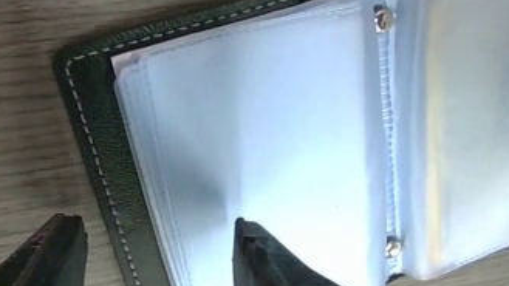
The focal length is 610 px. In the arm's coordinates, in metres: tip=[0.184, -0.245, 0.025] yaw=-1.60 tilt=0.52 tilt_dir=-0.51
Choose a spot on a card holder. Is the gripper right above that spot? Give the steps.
Card holder: pixel (424, 156)
Where the gripper would land: (148, 218)
Offset right in the picture ≈ 0.077 m
Offset up in the picture ≈ 0.011 m
Picture right, in the arm's axes = (cos(yaw), sin(yaw)) = (cos(-1.60), sin(-1.60)) = (-0.029, -1.000)
Picture up, in the arm's axes = (-sin(yaw), cos(yaw)) = (1.000, -0.029)
Move = offset right · picture right + offset up · picture up = 0.077 · (-0.029, -1.000) + 0.011 · (1.000, -0.029) = (0.009, -0.077) m
New position = tip + move = (0.184, -0.245) + (0.009, -0.077) = (0.193, -0.322) m
Length of the move = √(0.009² + (-0.077)²) = 0.078 m
Lined up (within 0.02 m)? 0.078 ≥ 0.02, so no
